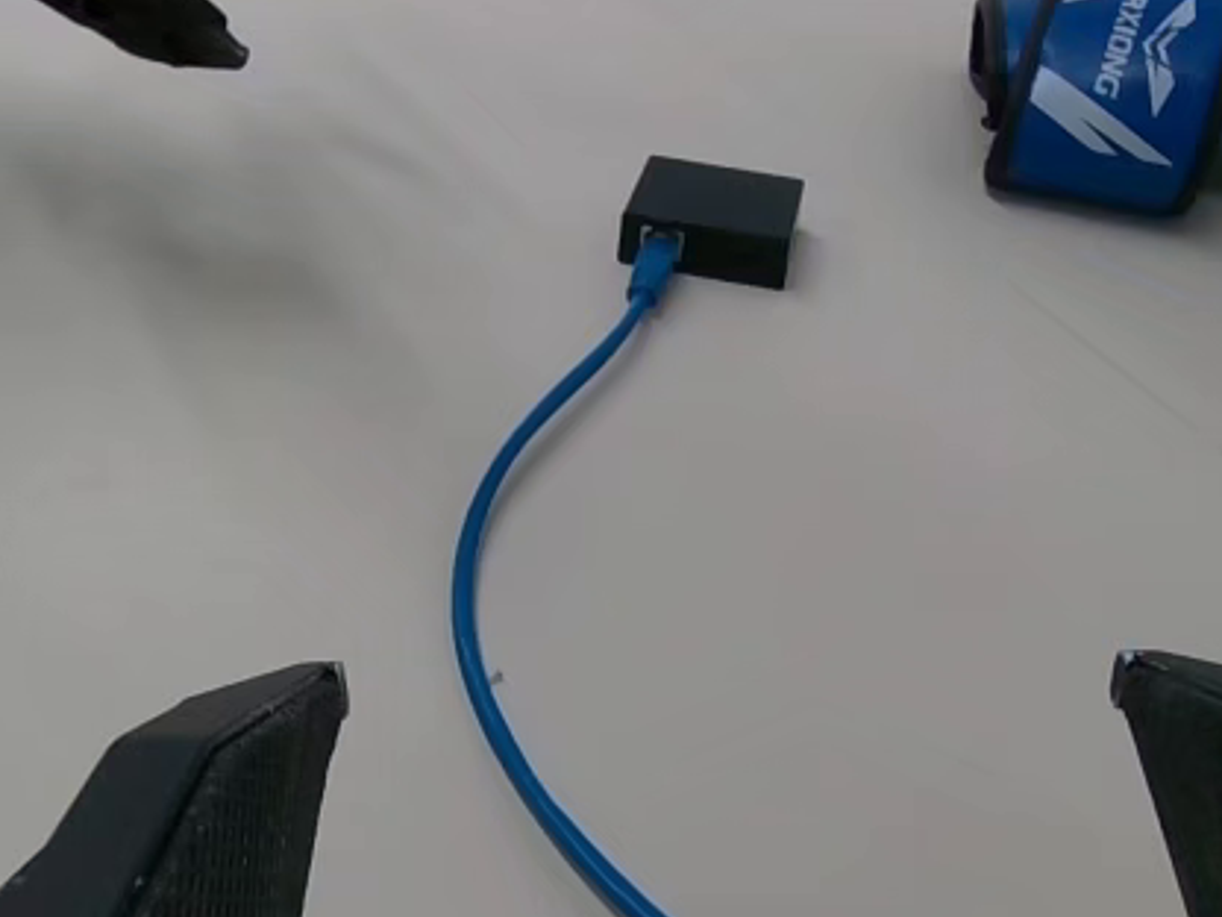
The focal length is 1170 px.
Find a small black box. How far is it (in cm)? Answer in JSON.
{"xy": [732, 216], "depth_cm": 35.0}
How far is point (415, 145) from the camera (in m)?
0.407
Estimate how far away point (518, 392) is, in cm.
32.0
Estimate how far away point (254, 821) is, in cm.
7.9
